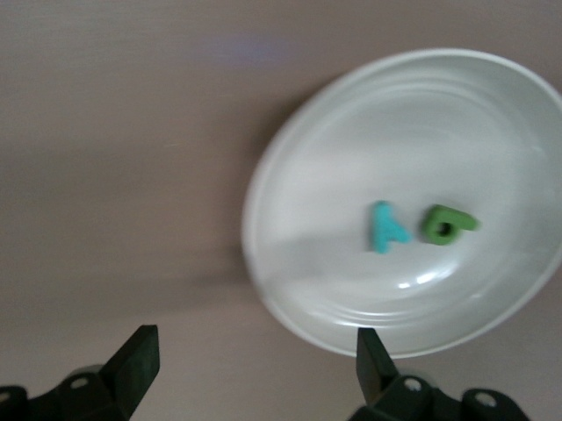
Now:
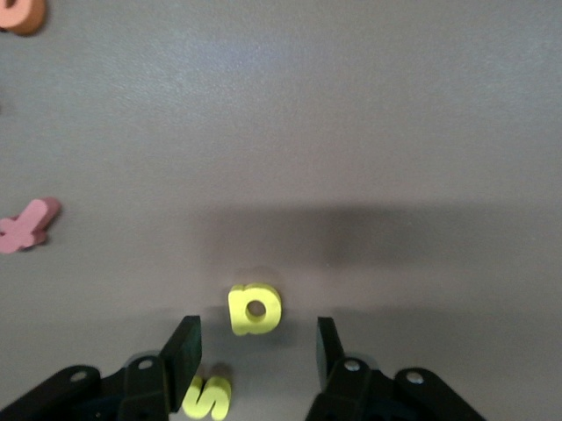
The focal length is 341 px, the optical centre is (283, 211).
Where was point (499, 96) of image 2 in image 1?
[35, 151]
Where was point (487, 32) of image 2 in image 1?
out of view
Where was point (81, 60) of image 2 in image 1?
out of view
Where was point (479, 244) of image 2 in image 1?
[74, 258]
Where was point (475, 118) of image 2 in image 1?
[25, 170]
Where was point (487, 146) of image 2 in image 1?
[45, 189]
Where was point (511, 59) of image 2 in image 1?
[31, 121]
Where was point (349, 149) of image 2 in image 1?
out of view
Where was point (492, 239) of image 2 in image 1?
[82, 254]
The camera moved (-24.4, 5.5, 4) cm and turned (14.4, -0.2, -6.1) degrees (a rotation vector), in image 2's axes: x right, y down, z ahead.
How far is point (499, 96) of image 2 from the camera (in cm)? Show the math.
In image 1: (35, 151)
Lens distortion: small
With the camera's turn undone = (35, 151) rotated by (-14.4, 0.2, 6.1) degrees = (45, 212)
Parallax in x = 45 - 499 = -454 px
Pixels from centre = 45 - 283 = -238 px
Depth = (focal length * move right - pixels from centre * move ahead) / parallax = (341 * (-24.4) - (-238) * 4) / (-454) = (-8320.4 - (-952)) / (-454) = -7368.4 / (-454) = 16.2 cm
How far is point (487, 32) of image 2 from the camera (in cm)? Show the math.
In image 1: out of view, so can't triangulate
Depth ≈ 15.6 cm
